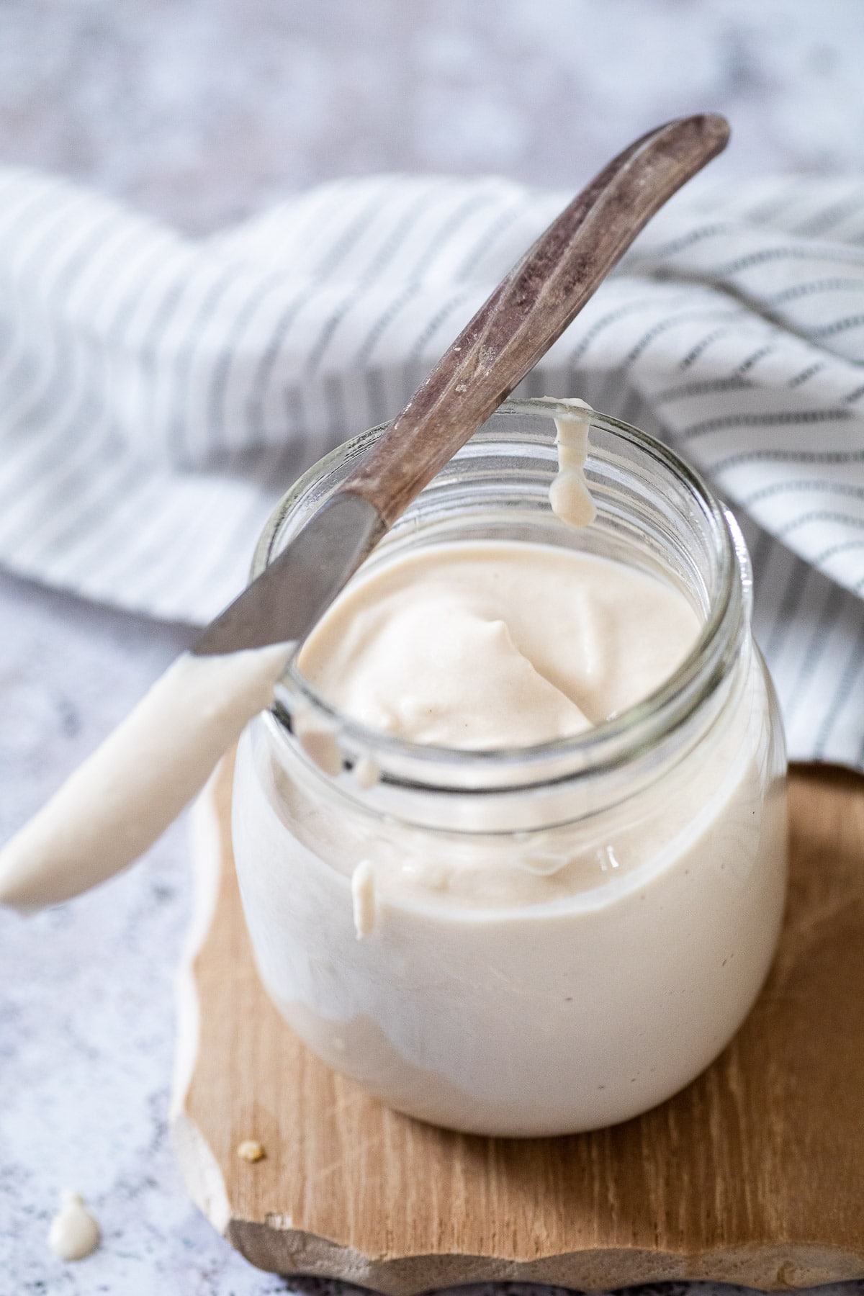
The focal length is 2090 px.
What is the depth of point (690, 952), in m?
0.327
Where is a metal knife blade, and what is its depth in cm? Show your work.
Pixel: (298, 579)
Edge pixels: (197, 654), (374, 507)
Apparent span = sqrt((374 - 197)**2 + (654 - 507)**2) = 230 px
Real span ~ 3.3 cm
Distance = focal length * real span / apparent span = 2090 * 3.3 / 230 = 30.0 cm
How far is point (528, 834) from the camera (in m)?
0.306
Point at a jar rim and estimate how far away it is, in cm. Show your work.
Pixel: (600, 736)
Edge pixels: (285, 674), (747, 612)
Apparent span = sqrt((747 - 285)**2 + (674 - 612)**2) = 466 px
Real span ~ 6.7 cm
Distance = focal length * real span / apparent span = 2090 * 6.7 / 466 = 30.0 cm
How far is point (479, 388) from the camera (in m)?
0.327
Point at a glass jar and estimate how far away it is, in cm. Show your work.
Pixel: (528, 842)
Edge pixels: (461, 1127), (622, 427)
Apparent span = sqrt((622 - 461)**2 + (1127 - 427)**2) = 718 px
Real span ~ 11.1 cm
Distance = focal length * real span / apparent span = 2090 * 11.1 / 718 = 32.3 cm
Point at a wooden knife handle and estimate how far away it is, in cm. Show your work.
Pixel: (530, 307)
Edge pixels: (367, 498), (709, 113)
Apparent span = sqrt((709 - 367)**2 + (498 - 113)**2) = 515 px
Real span ~ 8.3 cm
Distance = focal length * real span / apparent span = 2090 * 8.3 / 515 = 33.7 cm
